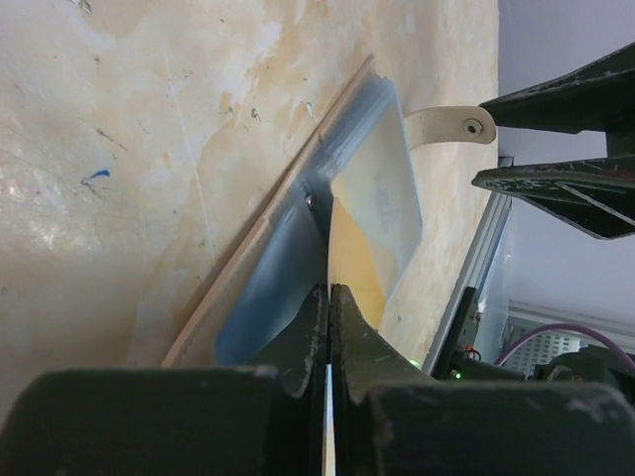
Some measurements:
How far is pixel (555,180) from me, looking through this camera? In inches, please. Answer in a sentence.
Seen from the camera, pixel (555,180) lies at a depth of 7.5 in.
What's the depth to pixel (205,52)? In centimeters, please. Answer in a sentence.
Looking through the camera, pixel (205,52) is about 11.3 cm away.
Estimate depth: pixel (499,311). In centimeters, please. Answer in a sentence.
Measured from the camera, pixel (499,311) is 61.8 cm away.
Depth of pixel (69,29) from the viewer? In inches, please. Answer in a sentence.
From where the picture was taken, pixel (69,29) is about 3.3 in away.
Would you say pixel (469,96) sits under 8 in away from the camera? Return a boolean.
False
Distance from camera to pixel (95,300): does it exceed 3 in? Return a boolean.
True
